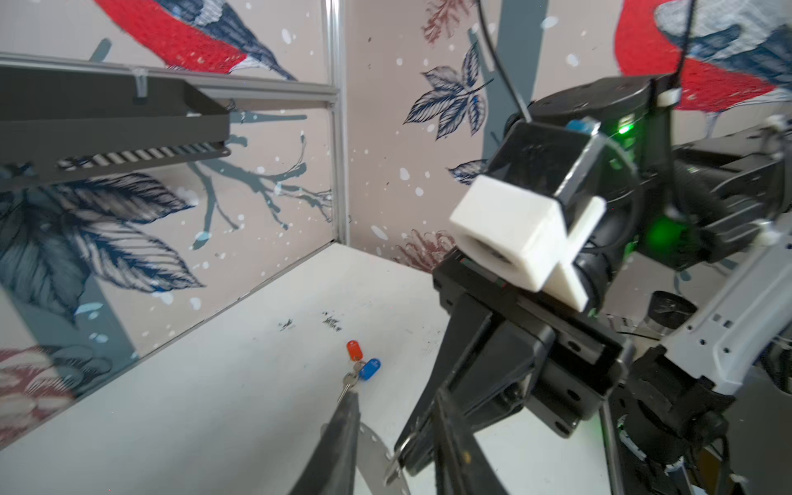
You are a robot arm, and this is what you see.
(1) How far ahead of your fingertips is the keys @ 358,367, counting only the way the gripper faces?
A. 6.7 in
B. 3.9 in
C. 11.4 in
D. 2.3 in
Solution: C
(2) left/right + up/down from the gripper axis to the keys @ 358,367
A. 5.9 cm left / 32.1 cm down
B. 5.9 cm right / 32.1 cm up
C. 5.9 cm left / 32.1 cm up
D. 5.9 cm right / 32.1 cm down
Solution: A
